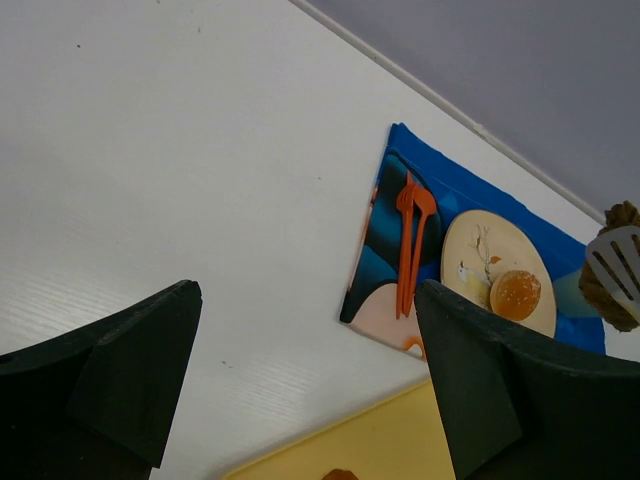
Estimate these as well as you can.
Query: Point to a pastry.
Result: (622, 216)
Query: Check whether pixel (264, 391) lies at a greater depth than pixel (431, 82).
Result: No.
